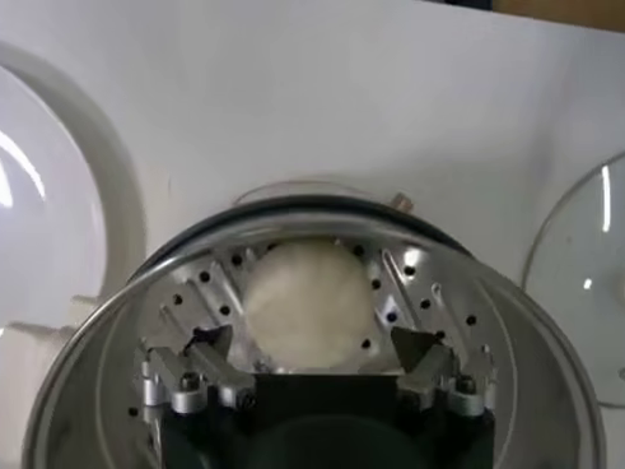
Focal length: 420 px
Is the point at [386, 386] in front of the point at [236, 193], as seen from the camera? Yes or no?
yes
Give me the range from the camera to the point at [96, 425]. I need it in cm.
27.2 centimeters
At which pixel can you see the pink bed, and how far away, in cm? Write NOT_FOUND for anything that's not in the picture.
NOT_FOUND
